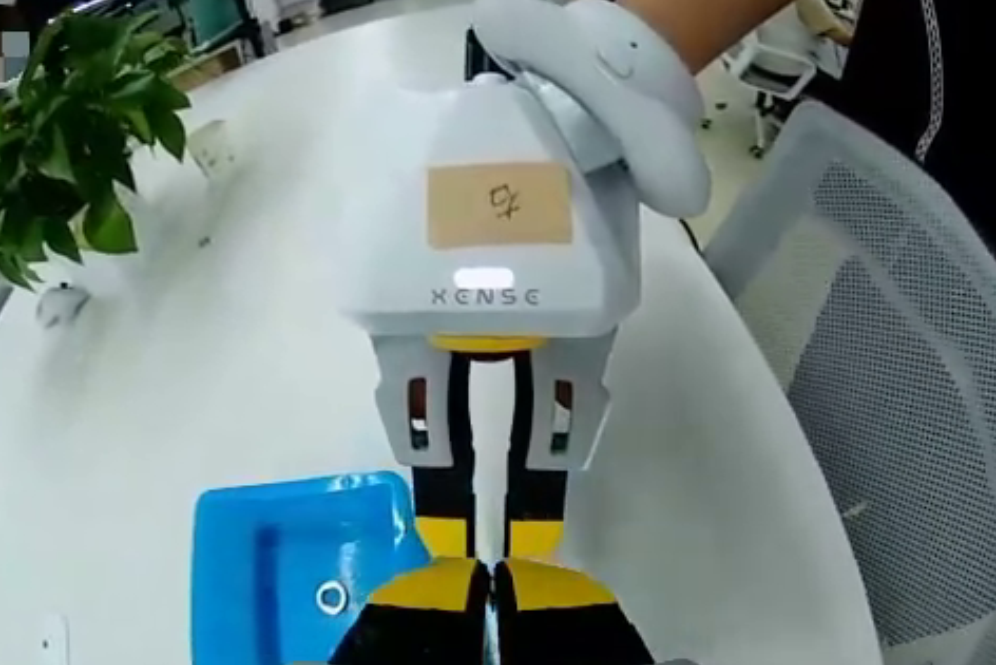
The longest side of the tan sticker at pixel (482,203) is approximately 25 millimetres.
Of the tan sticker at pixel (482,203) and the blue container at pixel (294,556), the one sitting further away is the blue container.
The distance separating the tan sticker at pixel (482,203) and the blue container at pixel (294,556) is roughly 235 millimetres.
